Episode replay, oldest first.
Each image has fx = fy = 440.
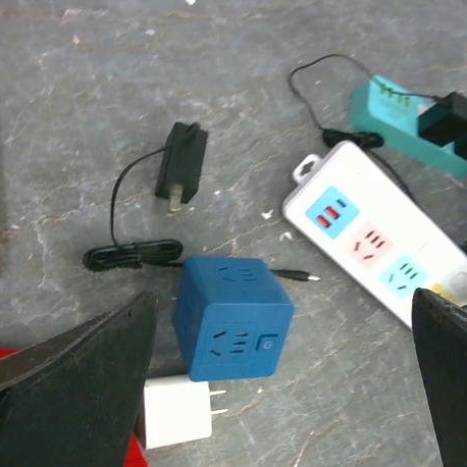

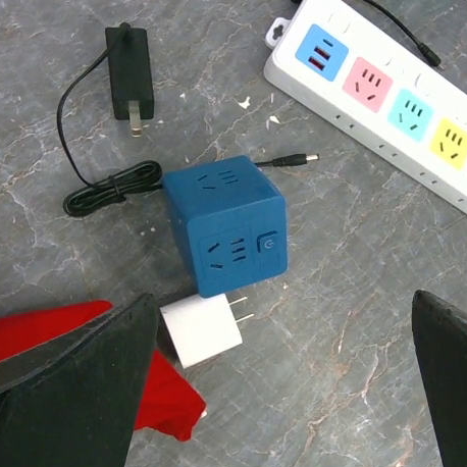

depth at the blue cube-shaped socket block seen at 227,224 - 0.245 metres
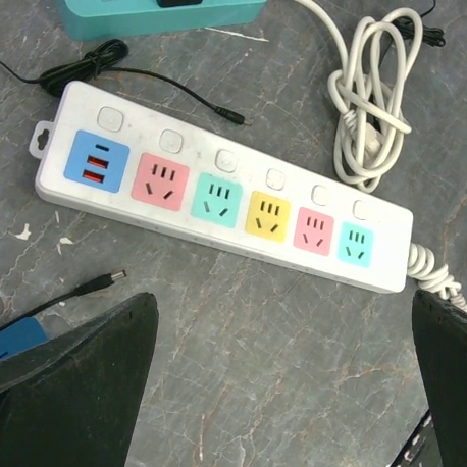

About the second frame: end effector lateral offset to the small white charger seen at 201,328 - left by 0.053 metres
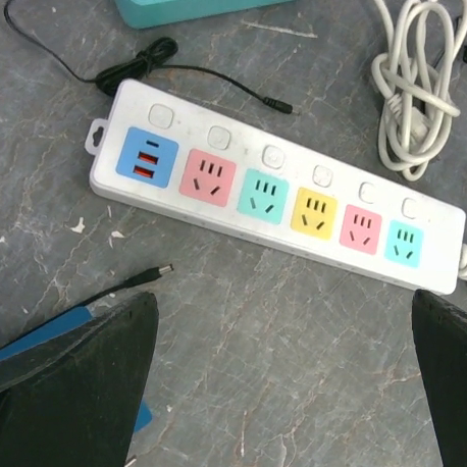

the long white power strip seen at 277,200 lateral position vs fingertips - left by 0.005 metres
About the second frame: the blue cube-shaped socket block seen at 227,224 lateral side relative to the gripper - left
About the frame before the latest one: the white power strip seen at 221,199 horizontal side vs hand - left
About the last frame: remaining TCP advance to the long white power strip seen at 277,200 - 0.152 metres
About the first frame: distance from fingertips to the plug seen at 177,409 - 0.170 metres
